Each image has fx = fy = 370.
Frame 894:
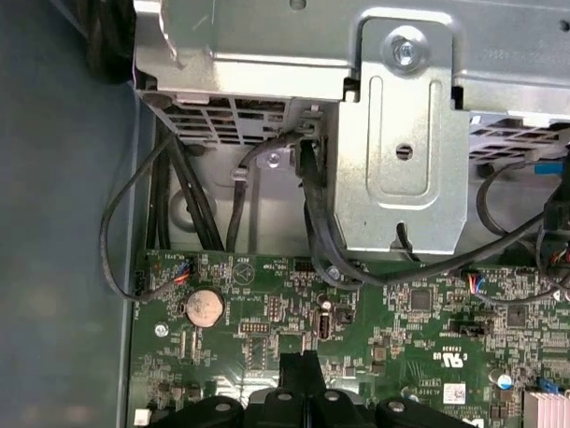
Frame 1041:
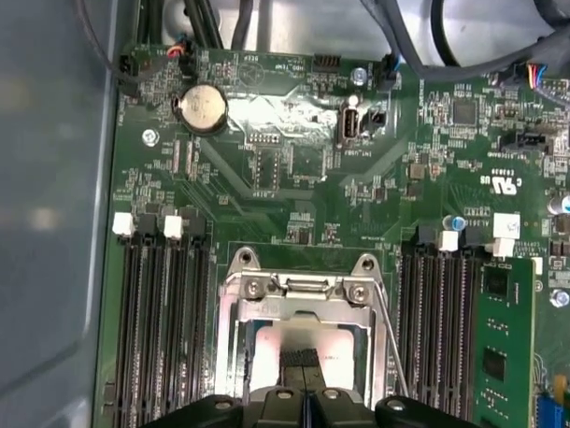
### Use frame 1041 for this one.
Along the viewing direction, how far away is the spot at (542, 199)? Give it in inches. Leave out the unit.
7.0

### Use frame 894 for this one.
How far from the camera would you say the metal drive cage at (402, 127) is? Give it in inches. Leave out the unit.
5.2

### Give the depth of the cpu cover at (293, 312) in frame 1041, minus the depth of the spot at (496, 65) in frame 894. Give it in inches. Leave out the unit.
1.0

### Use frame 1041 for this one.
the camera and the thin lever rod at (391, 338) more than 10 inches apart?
Nope

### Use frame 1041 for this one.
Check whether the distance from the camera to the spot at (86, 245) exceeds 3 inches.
Yep

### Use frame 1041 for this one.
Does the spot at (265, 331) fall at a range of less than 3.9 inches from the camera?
Nope

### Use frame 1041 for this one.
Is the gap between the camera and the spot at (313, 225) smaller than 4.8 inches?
Nope

